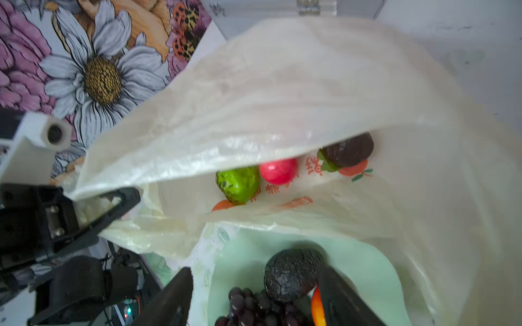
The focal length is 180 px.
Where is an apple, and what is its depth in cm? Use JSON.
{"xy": [278, 170], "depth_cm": 26.2}
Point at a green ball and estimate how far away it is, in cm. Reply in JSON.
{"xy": [238, 183], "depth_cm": 27.7}
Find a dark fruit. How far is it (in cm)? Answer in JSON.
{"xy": [348, 151], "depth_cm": 22.9}
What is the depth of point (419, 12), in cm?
28.3
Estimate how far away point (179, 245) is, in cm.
21.8
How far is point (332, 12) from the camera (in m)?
0.213
